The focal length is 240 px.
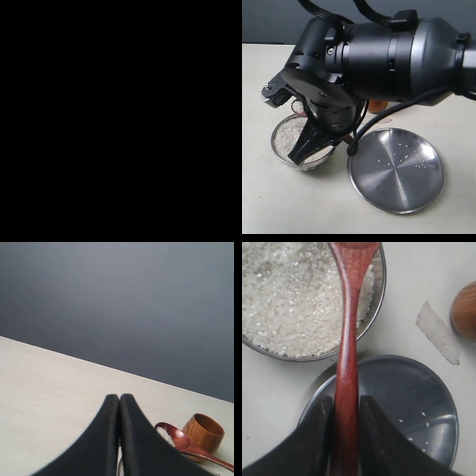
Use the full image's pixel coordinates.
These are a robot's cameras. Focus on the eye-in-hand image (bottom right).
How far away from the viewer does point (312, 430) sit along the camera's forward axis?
0.275 ft

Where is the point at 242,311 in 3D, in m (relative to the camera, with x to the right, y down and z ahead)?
(-0.085, -0.035, 0.171)

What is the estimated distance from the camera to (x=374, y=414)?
0.10 metres

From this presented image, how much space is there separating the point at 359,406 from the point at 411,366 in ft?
0.59

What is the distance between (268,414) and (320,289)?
0.14 metres

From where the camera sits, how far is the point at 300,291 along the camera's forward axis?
19.2 centimetres

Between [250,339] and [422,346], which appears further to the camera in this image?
[422,346]

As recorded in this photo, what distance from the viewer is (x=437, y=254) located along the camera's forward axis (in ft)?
0.95

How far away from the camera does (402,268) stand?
27.5 cm

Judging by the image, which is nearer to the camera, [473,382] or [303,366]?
[303,366]

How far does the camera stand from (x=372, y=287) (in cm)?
21.0

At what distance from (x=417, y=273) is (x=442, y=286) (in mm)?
37

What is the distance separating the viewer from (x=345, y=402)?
104 mm

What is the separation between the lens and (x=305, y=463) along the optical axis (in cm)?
6.4

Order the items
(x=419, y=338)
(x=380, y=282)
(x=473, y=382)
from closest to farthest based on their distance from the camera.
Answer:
(x=380, y=282)
(x=419, y=338)
(x=473, y=382)

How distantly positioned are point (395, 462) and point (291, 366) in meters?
0.20

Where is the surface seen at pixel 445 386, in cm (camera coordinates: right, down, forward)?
(10.2, 3.3, 29.4)
